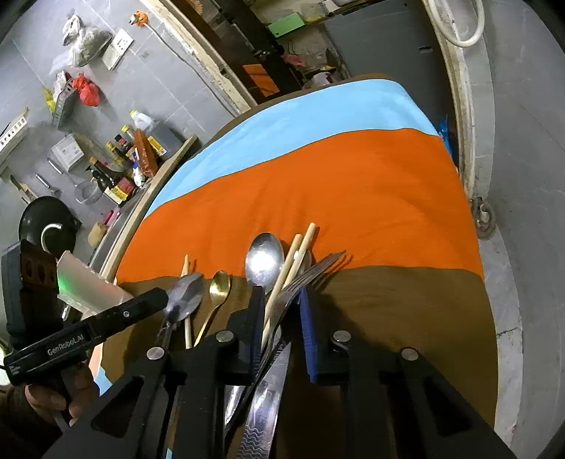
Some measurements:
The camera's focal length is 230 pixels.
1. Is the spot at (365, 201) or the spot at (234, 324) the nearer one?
spot at (234, 324)
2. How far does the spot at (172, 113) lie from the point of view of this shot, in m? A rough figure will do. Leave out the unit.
0.70
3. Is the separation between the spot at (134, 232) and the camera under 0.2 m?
Nope
